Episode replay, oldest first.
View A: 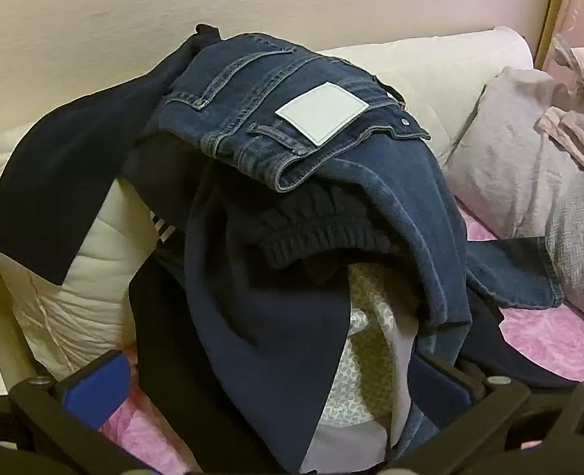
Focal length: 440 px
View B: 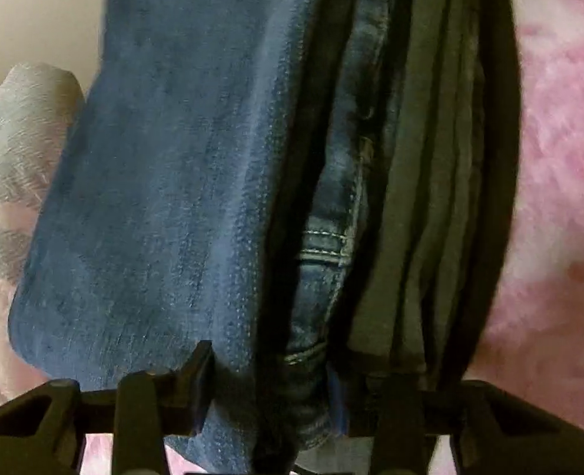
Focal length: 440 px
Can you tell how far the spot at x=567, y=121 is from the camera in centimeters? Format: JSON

{"value_cm": 18.2}

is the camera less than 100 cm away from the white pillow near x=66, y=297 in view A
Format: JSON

{"value": true}

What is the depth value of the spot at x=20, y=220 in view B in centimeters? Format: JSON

{"value_cm": 39.5}

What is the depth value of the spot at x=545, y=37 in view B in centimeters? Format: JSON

{"value_cm": 19.8}

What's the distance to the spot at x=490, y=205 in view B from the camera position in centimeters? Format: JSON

{"value_cm": 19.5}

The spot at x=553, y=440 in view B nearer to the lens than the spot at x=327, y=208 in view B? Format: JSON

{"value": true}

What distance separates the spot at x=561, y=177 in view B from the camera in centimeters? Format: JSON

{"value_cm": 18.1}

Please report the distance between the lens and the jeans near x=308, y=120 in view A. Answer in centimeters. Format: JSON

{"value_cm": 35.5}

